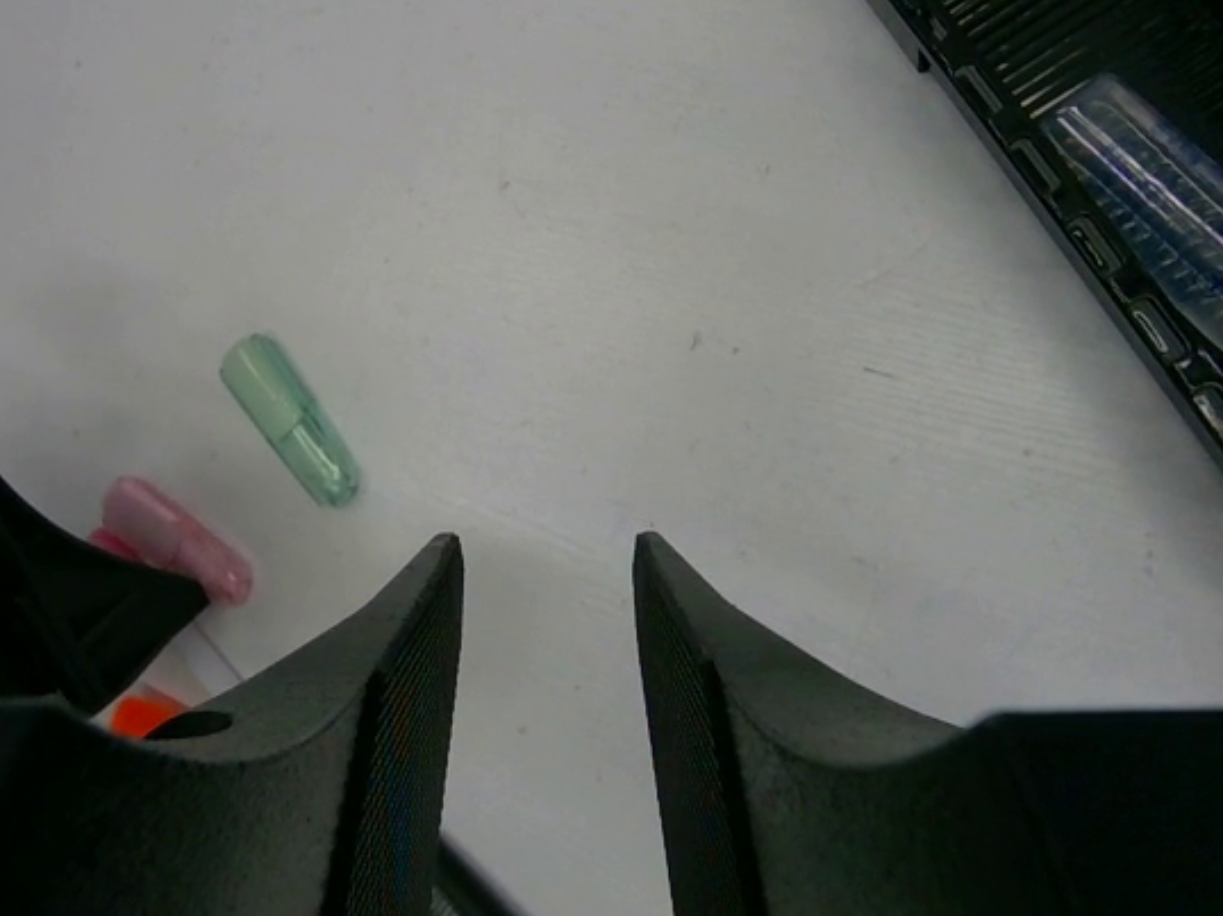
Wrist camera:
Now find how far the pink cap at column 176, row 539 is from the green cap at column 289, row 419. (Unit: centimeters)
7.6 cm

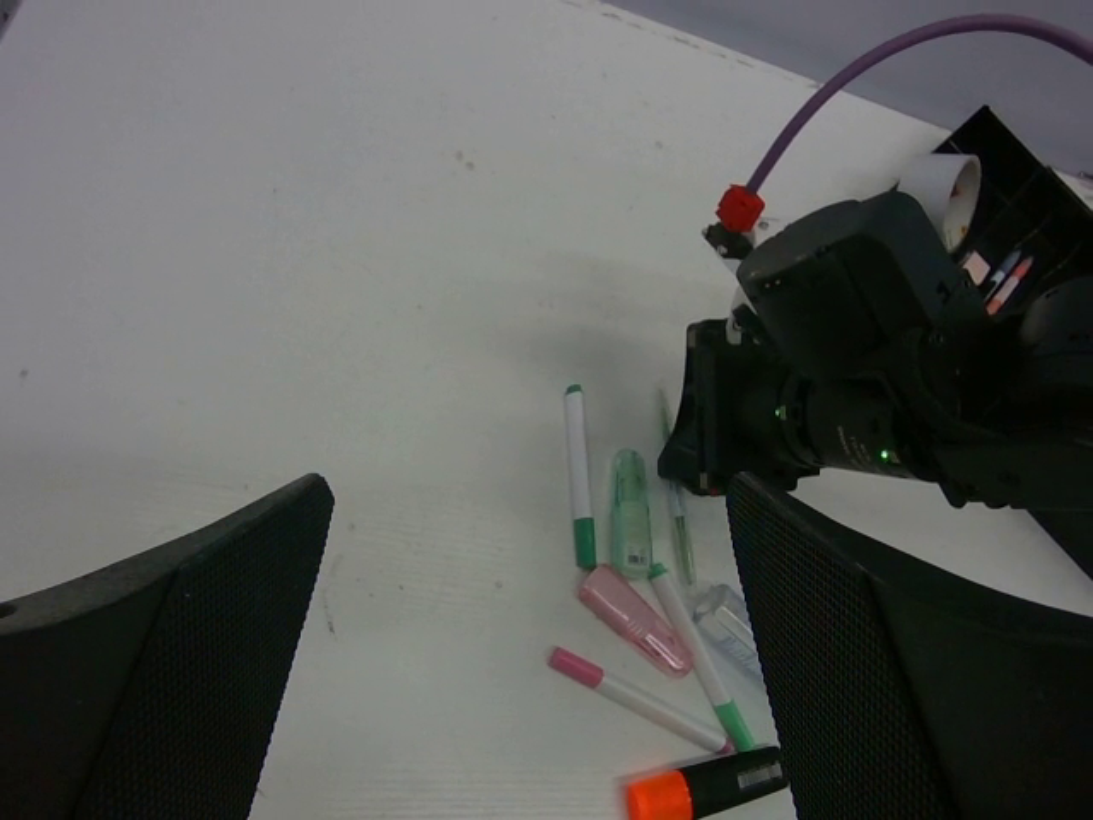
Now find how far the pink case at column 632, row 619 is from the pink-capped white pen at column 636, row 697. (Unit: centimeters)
4.5 cm

